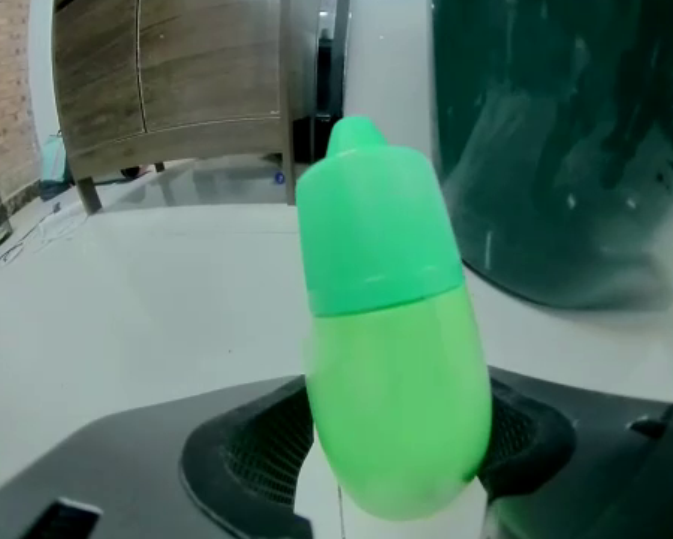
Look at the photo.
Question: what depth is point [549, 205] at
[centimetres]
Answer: About 18.5 cm from the camera.

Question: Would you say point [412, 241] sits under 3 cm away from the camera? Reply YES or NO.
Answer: NO

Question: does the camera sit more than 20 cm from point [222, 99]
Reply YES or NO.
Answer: YES

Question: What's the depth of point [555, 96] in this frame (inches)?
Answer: 4.6 in.

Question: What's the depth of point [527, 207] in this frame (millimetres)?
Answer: It's 208 mm away.

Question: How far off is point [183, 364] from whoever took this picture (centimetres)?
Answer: Close to 23.6 cm.

